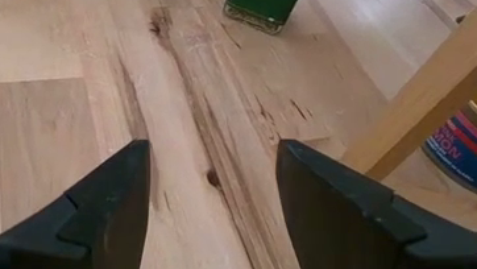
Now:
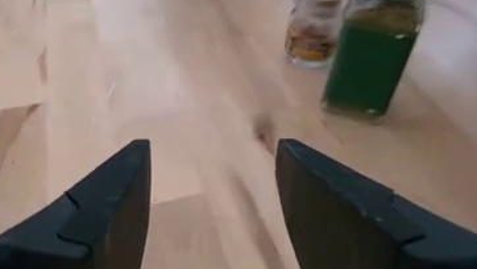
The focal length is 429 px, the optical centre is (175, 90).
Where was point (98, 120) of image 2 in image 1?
out of view
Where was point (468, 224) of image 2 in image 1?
[339, 133]
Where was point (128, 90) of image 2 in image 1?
out of view
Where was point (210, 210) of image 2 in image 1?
[87, 93]
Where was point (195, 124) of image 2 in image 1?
[88, 9]
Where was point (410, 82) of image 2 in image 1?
[315, 3]
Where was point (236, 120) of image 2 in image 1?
[133, 11]
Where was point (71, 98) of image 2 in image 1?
out of view
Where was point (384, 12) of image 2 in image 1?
out of view
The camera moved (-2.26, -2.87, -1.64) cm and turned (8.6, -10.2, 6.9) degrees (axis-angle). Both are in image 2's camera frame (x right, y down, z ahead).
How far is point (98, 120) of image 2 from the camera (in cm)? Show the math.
Same point in image 1: out of view, so can't triangulate
Estimated depth ≈ 29.4 cm
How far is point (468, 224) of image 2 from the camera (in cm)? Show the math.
Same point in image 1: (339, 133)
Lens distortion: small
With the camera's turn undone = (339, 133) rotated by (-8.6, 10.2, -6.9) degrees = (448, 179)
Shift in y = 179 − 224 = -45 px
Pixels from centre = 179 − 90 = 89 px
Depth = (focal length × move down − pixels from centre × move ahead) / shift = (429 × (-2.87) − 89 × (-1.64)) / (-45) = (-1231.23 − (-145.96)) / (-45) = -1085.27 / (-45) = 24.1 cm
